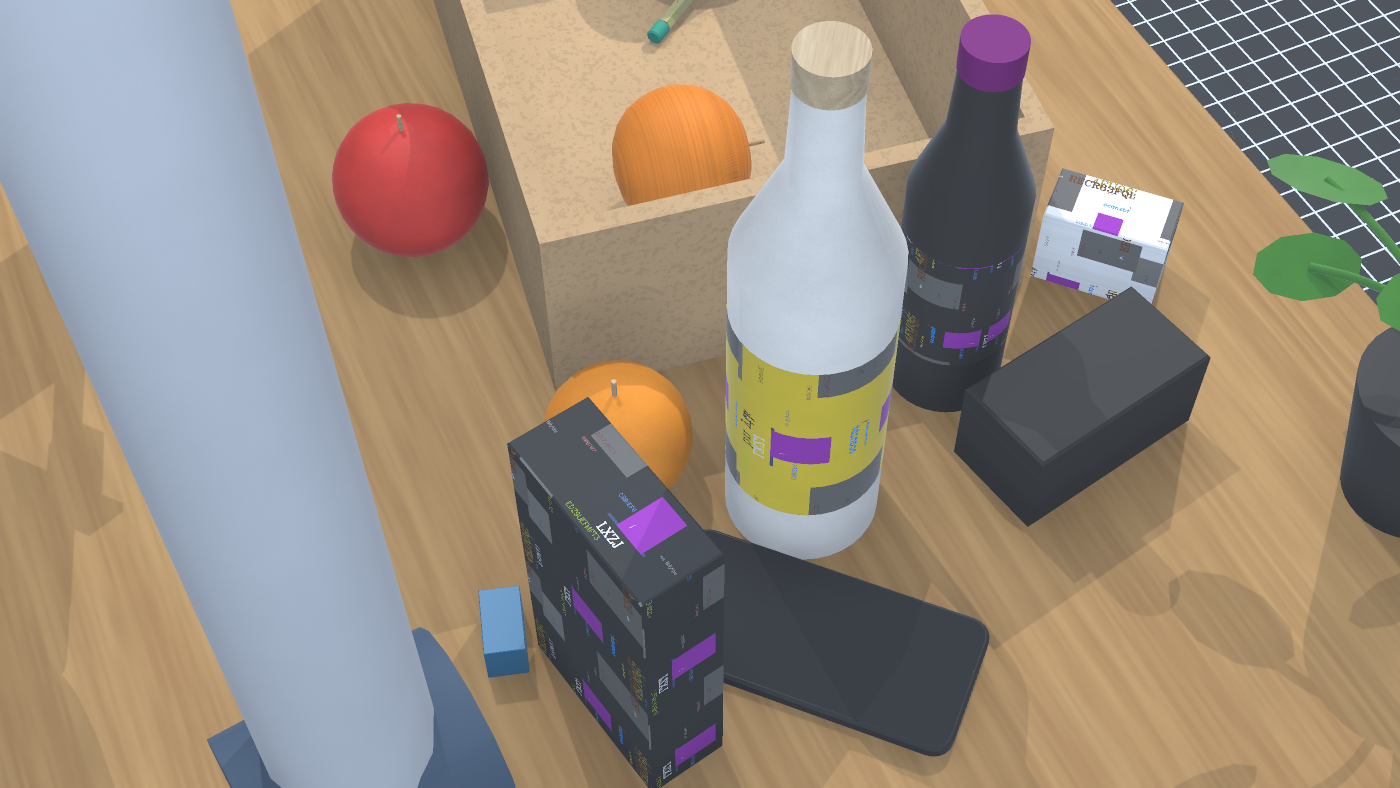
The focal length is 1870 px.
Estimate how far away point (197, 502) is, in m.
0.543
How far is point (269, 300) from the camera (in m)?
0.498
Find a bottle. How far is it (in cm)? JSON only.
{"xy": [966, 223], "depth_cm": 85.2}
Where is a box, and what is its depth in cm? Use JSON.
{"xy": [1105, 237], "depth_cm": 97.4}
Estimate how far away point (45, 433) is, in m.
0.962
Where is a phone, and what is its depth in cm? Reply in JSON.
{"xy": [847, 648], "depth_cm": 87.7}
